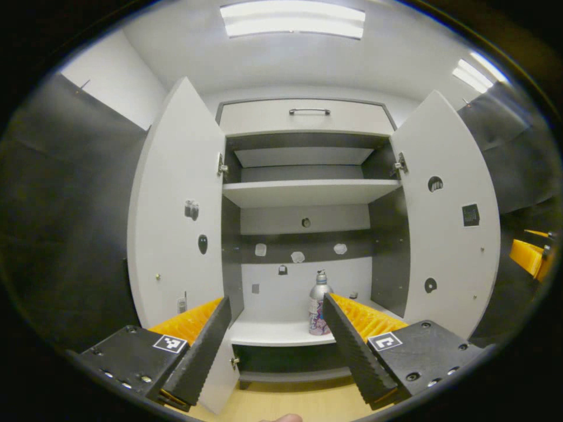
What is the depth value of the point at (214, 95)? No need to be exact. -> around 1605 millimetres
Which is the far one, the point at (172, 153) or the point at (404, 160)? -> the point at (404, 160)
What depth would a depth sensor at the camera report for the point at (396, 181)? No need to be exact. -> around 432 millimetres
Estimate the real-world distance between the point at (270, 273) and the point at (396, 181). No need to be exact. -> around 521 millimetres
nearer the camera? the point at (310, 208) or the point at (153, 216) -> the point at (153, 216)
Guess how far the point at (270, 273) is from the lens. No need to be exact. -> around 620 millimetres
